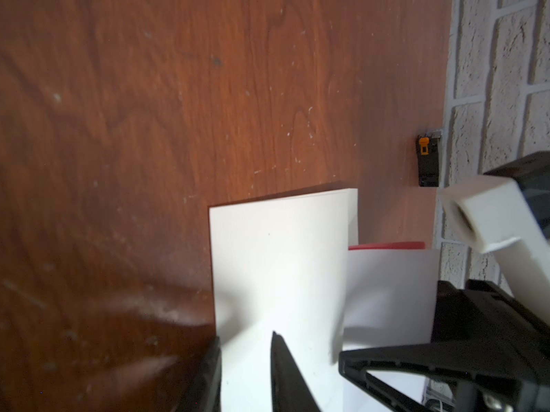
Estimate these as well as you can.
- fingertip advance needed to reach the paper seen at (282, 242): 4.1 cm
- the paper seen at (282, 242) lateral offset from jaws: 1.9 cm right
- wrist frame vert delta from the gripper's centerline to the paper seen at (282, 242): 2.1 cm up
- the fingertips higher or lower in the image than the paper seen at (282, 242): lower
